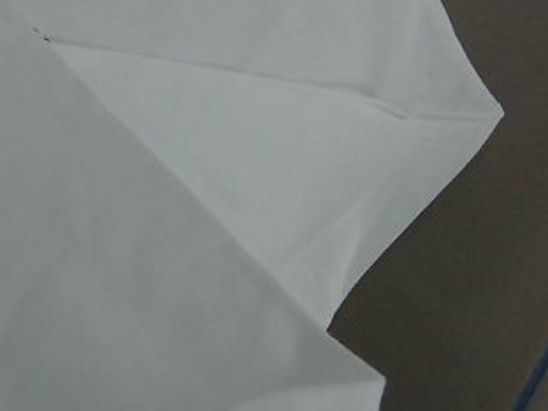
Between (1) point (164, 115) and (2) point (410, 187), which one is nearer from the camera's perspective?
(1) point (164, 115)

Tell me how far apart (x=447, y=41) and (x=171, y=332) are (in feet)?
0.949

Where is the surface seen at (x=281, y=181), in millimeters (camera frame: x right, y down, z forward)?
(4, -12, 424)

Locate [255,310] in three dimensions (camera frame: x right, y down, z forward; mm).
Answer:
(-5, 30, 236)

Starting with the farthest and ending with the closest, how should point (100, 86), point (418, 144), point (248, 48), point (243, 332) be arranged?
point (418, 144)
point (248, 48)
point (100, 86)
point (243, 332)

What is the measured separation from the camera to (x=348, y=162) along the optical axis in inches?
17.47

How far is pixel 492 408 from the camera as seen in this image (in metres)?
0.548

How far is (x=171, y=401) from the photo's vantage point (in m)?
0.230

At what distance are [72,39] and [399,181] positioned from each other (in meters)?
0.204

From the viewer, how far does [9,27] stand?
1.070ft

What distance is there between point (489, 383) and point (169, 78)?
11.89 inches

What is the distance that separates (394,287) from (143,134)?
185 mm

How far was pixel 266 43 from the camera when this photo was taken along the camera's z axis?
40.5cm

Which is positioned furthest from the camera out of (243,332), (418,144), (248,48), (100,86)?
(418,144)

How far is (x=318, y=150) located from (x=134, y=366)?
216mm

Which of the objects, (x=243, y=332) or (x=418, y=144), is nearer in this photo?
(x=243, y=332)

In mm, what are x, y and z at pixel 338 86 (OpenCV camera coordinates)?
(34, -63, 433)

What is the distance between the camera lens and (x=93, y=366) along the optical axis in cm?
24.6

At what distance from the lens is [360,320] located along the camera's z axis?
1.558 ft

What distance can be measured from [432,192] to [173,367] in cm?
27.9

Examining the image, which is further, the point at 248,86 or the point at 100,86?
the point at 248,86

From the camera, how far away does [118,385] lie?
0.239 m

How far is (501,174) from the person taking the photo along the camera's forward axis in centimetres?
51.0
